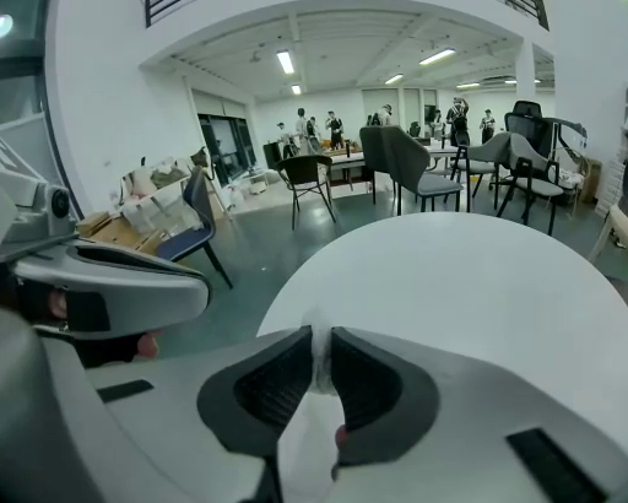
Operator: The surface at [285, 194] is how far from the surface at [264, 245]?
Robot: about 2.28 m
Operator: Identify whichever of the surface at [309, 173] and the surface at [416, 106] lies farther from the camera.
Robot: the surface at [416, 106]
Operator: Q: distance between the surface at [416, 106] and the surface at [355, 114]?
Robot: about 2.33 m
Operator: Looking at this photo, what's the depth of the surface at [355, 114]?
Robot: about 5.31 m
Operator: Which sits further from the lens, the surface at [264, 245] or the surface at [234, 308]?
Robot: the surface at [264, 245]
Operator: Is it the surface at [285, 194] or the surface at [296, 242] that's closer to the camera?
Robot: the surface at [296, 242]
